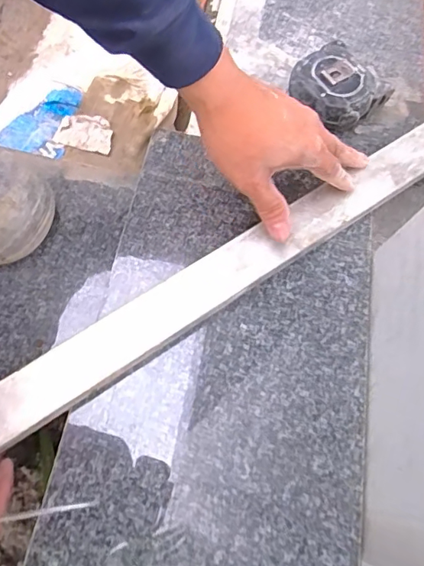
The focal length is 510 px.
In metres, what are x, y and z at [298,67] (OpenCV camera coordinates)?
(0.088, -0.221, 0.497)

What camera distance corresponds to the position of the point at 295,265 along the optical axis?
0.447 meters

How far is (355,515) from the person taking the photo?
0.394 meters

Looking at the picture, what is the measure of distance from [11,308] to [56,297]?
1.46 inches

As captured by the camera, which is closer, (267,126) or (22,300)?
(267,126)

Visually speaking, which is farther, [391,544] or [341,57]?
[341,57]

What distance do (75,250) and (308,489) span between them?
256 millimetres

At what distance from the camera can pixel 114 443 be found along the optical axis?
386mm

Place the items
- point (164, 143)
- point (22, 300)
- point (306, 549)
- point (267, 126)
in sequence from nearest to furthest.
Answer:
point (267, 126)
point (306, 549)
point (22, 300)
point (164, 143)

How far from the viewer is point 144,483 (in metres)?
0.382

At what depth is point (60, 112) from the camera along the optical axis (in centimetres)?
162.4

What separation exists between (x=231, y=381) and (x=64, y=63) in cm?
171.8

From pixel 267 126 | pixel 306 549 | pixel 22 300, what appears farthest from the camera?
pixel 22 300

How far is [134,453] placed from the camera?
38.6 centimetres

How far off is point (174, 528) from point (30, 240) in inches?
9.14

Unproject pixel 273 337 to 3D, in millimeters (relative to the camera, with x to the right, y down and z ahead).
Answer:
(47, 40, 425)

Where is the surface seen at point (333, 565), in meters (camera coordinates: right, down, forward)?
(0.077, 0.179, 0.383)

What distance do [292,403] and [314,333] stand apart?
5.7 cm

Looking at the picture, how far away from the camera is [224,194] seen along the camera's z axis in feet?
1.506

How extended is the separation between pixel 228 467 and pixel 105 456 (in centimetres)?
8.7

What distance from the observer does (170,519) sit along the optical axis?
0.378 meters

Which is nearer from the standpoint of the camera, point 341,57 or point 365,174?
point 365,174

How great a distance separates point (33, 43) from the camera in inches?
69.28
